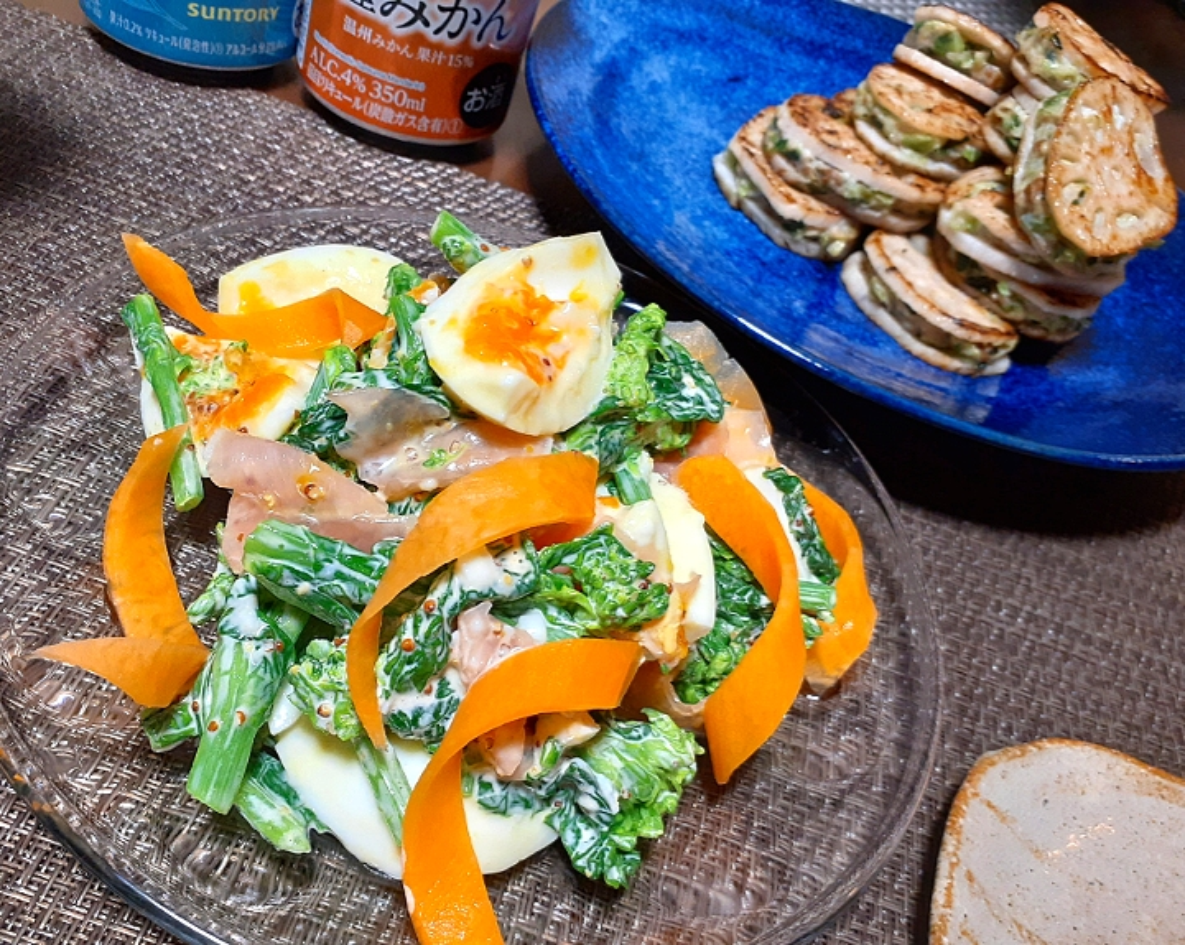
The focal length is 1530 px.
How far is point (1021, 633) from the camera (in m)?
0.399
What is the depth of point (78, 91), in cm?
44.8
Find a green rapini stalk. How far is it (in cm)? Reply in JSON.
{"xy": [239, 688], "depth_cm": 29.2}
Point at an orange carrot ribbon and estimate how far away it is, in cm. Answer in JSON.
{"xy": [777, 641], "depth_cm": 31.1}
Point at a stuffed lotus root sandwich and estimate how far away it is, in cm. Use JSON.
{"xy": [925, 307], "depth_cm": 42.1}
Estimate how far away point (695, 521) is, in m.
0.331
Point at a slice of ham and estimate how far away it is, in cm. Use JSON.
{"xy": [436, 455], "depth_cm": 31.4}
